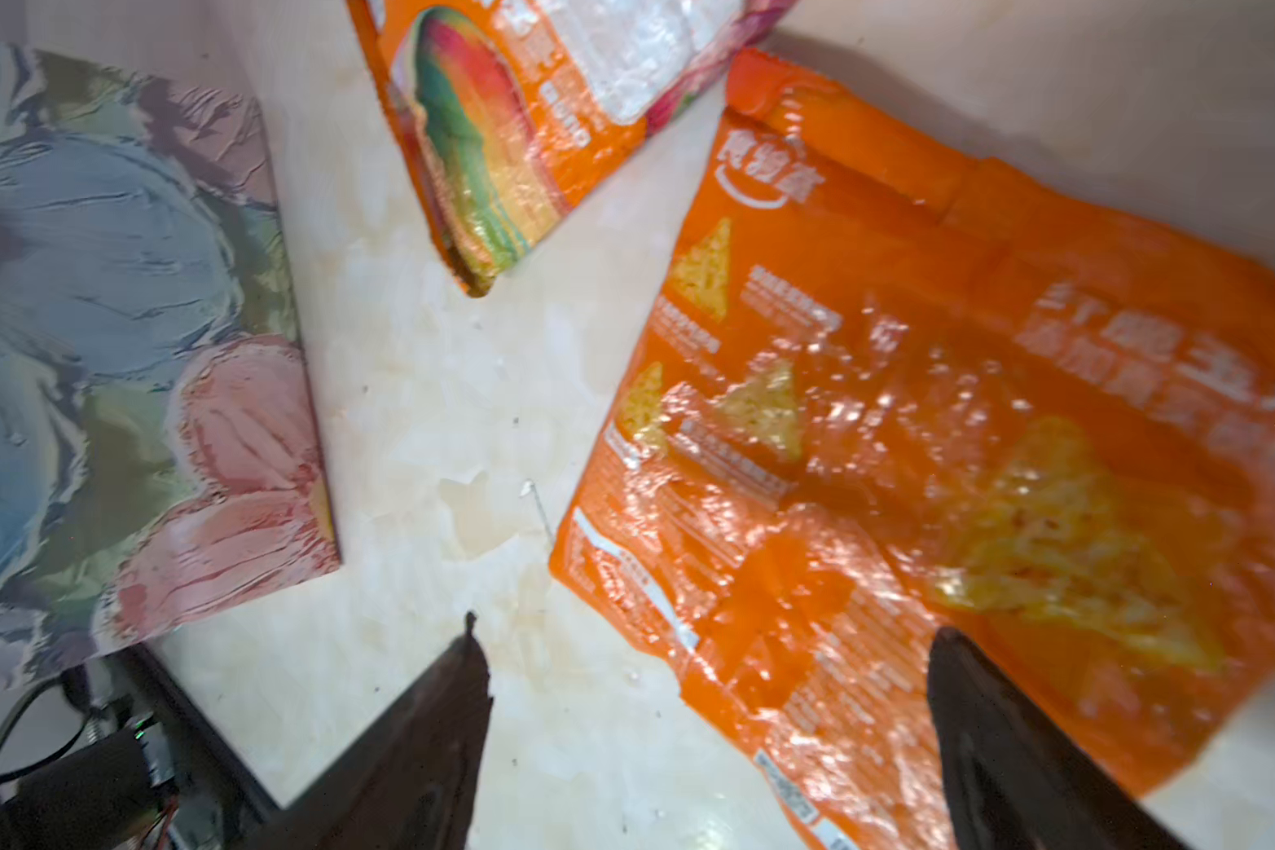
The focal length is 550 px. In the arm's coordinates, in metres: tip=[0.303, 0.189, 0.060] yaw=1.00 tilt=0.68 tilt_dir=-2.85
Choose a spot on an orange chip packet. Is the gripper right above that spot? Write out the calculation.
Orange chip packet: pixel (556, 9)
Spot straight below the gripper: (770, 589)
Error right in the image ≈ -0.048 m
Error up in the image ≈ 0.123 m
Image right, in the arm's axes = (cos(yaw), sin(yaw)) = (cos(1.00), sin(1.00)) = (0.540, 0.841)
Image up, in the arm's axes = (-sin(yaw), cos(yaw)) = (-0.841, 0.540)
Move = error right * image right + error up * image up = -0.048 * (0.540, 0.841) + 0.123 * (-0.841, 0.540) = (-0.129, 0.026) m
New position = tip + move = (0.303, 0.189) + (-0.129, 0.026) = (0.174, 0.215) m
Length of the move = sqrt((-0.129)^2 + 0.026^2) = 0.132 m
Lined up (within 0.02 m)? 0.132 >= 0.02, so no
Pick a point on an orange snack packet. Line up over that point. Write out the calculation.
Orange snack packet: pixel (973, 406)
Spot straight below the gripper: (770, 589)
Error right in the image ≈ 0.040 m
Error up in the image ≈ 0.041 m
Image right, in the arm's axes = (cos(yaw), sin(yaw)) = (cos(1.00), sin(1.00)) = (0.540, 0.841)
Image up, in the arm's axes = (-sin(yaw), cos(yaw)) = (-0.841, 0.540)
Move = error right * image right + error up * image up = 0.040 * (0.540, 0.841) + 0.041 * (-0.841, 0.540) = (-0.013, 0.056) m
New position = tip + move = (0.303, 0.189) + (-0.013, 0.056) = (0.290, 0.245) m
Length of the move = sqrt((-0.013)^2 + 0.056^2) = 0.057 m
Already lined up (within 0.02 m)? 0.057 >= 0.02, so no
